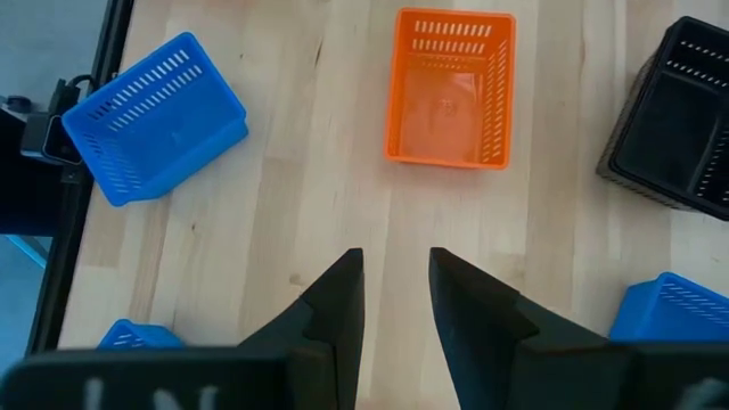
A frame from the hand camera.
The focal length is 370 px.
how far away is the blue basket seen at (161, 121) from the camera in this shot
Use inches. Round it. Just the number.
16
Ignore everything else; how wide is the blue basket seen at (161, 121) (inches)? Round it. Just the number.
6
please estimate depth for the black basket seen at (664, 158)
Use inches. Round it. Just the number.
14
